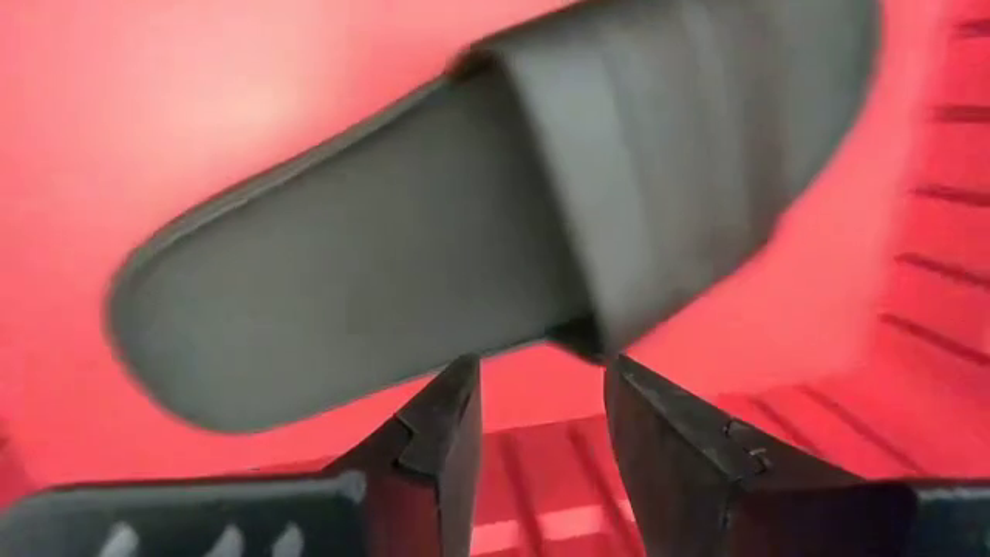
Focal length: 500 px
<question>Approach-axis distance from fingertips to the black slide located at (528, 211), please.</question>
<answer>0.094 m</answer>
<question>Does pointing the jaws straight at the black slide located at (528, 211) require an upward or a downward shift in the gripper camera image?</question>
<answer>up</answer>
